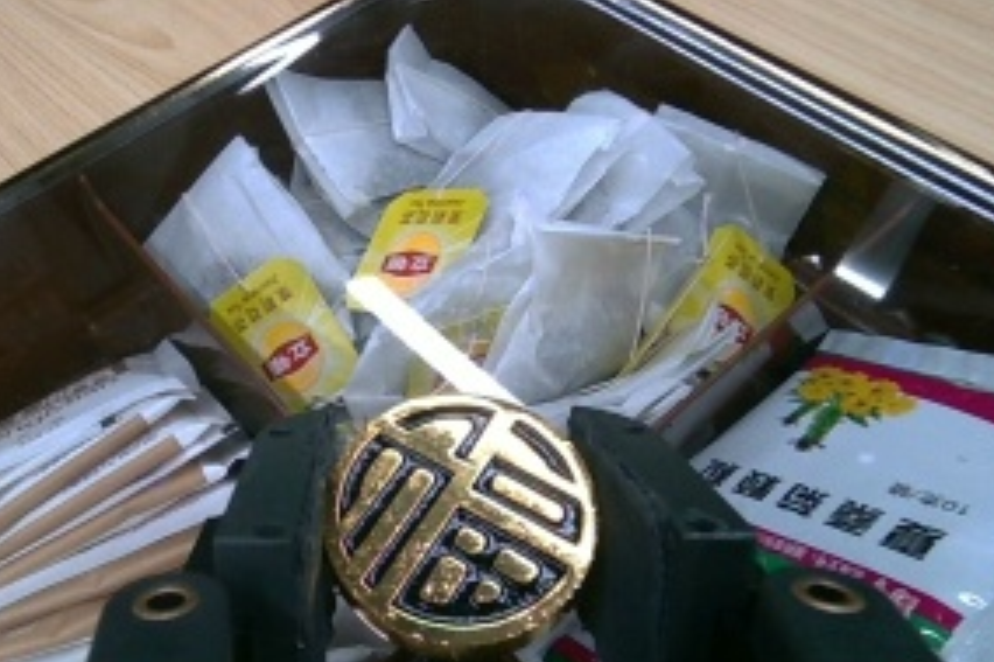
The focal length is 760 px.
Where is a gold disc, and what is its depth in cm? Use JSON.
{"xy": [463, 495], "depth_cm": 8.7}
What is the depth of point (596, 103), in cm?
17.7
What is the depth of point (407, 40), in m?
0.197
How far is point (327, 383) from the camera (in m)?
0.166
